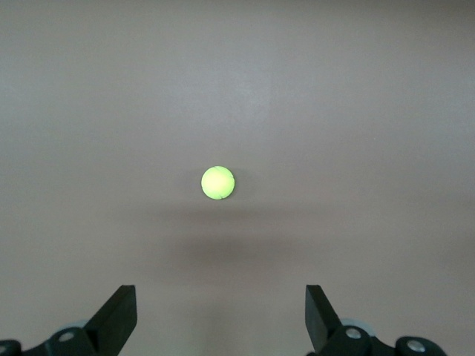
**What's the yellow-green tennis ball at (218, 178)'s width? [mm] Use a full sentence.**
To grasp the yellow-green tennis ball at (218, 178), the gripper must open about 65 mm.

